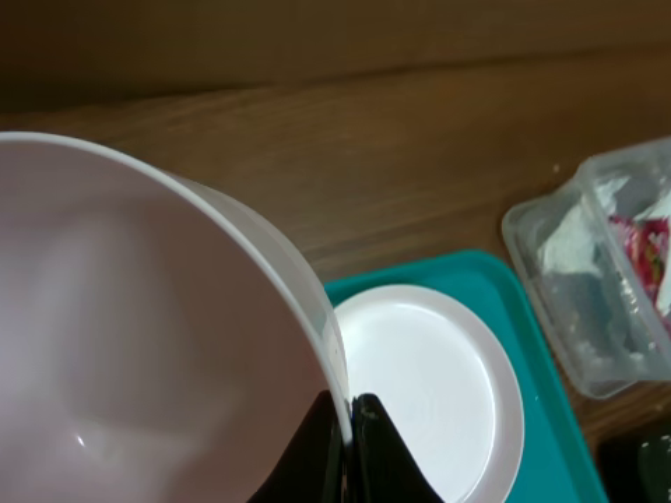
Quick one: depth of the pinkish-white bowl at pixel (66, 322)?
A) 266 millimeters
B) 131 millimeters
B
Of the point at (158, 326) and the point at (611, 449), is the latter farther from the camera?
A) Yes
B) No
A
Is it more than 240 millimeters from the camera to the point at (578, 97)?
A) No
B) Yes
B
Please tell me the depth of the point at (248, 454) as seen from the camera.
A) 131 millimeters
B) 69 millimeters
A
How far away from the viewer does the point at (559, 84) sit?
A) 114 millimeters
B) 1142 millimeters
C) 245 millimeters
D) 529 millimeters
D
Compared with the point at (629, 382), is the point at (336, 405) closer to the camera?
A) Yes
B) No
A
dist the point at (578, 97) to the pinkish-white bowl at pixel (66, 322)?
A) 1092 millimeters
B) 579 millimeters
B
